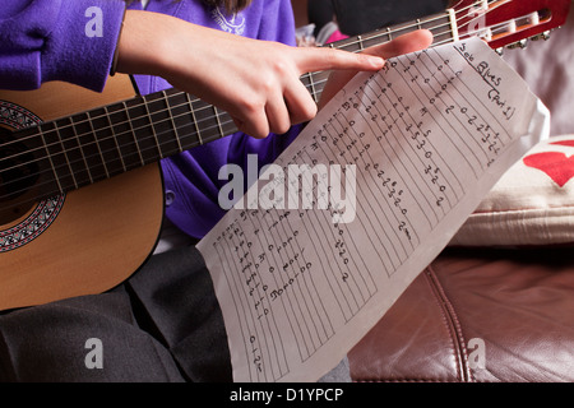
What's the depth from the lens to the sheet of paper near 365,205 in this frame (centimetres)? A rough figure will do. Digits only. 51
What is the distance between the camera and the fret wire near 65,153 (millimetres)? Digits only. 712
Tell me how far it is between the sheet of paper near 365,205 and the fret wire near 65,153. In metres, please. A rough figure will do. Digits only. 0.34
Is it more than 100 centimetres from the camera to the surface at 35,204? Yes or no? No
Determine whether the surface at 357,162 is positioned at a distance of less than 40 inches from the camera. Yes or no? Yes
